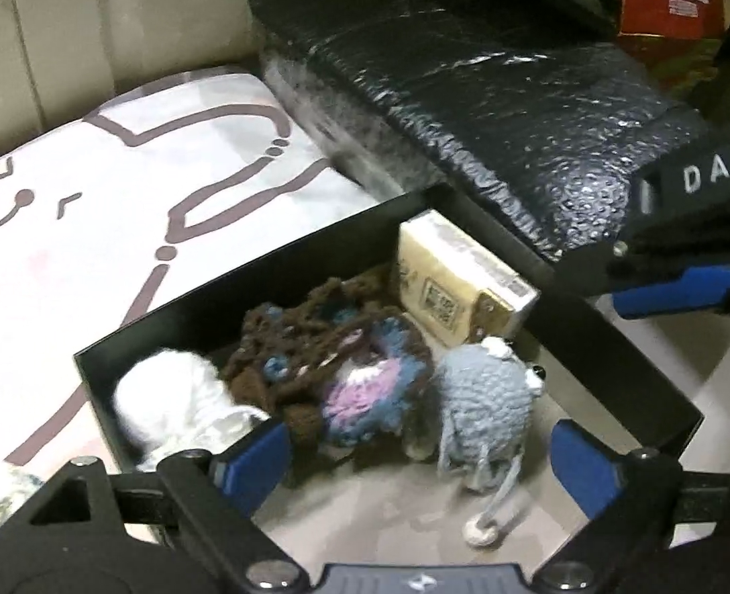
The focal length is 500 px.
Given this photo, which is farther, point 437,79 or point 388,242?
point 437,79

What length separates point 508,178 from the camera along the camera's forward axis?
253 mm

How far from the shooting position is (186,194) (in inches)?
12.66

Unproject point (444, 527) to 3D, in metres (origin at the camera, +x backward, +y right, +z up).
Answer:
(-0.210, 0.035, -0.105)

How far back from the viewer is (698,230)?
0.313 feet

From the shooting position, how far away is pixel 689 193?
0.09 metres

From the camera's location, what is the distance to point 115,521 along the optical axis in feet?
0.24

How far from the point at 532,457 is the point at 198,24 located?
0.42 m

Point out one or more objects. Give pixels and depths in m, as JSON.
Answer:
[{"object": "grey crocheted mouse", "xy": [482, 398], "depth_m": 0.195}, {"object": "cream carton", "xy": [455, 284], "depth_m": 0.237}, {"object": "bunny-print sheet", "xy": [86, 224], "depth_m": 0.298}, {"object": "large black bubble-wrapped parcel", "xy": [489, 109], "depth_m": 0.279}, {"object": "black box", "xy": [616, 358], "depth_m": 0.208}, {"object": "white yarn ball", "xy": [166, 398], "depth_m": 0.179}]

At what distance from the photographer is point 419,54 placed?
30.7 cm

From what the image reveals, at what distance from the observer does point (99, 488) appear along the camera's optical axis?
82 mm

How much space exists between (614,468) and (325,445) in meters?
0.15

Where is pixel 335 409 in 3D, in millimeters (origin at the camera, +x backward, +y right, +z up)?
(-200, -12, -45)

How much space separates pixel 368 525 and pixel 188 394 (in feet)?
0.32

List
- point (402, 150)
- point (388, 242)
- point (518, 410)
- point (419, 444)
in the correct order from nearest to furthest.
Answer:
point (518, 410) → point (419, 444) → point (388, 242) → point (402, 150)

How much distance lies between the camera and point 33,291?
0.866 ft

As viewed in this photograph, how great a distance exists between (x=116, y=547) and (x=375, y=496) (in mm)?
169

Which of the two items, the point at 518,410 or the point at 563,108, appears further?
the point at 563,108
